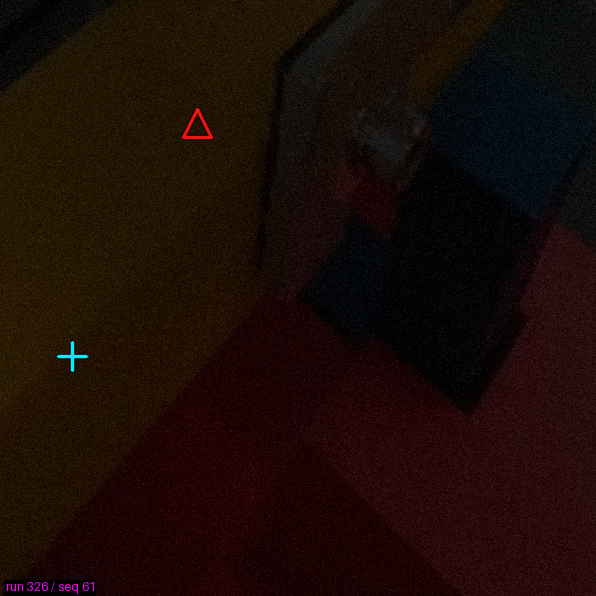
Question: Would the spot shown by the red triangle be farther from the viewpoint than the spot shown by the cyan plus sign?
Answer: yes

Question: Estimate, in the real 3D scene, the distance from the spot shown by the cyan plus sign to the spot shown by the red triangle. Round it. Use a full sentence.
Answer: Measured point to point, the spot shown by the cyan plus sign and the spot shown by the red triangle are 4cm apart.

